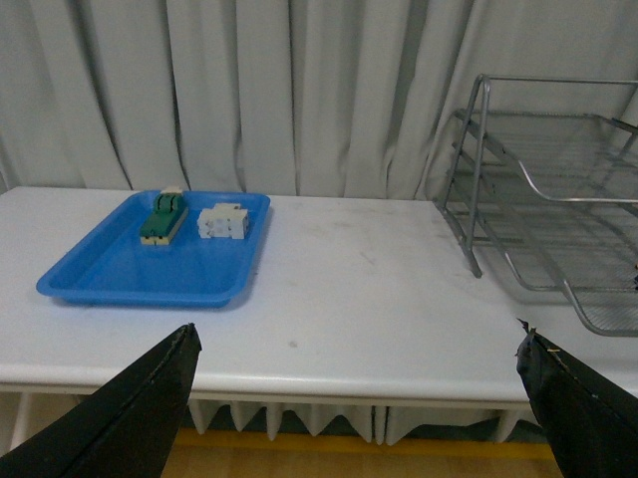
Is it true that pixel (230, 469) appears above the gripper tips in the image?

No

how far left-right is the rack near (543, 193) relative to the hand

Right by 249 mm

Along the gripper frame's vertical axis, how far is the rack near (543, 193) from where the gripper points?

Down by 105 mm

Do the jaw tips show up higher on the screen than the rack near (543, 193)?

No

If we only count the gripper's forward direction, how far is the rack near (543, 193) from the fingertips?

342 mm

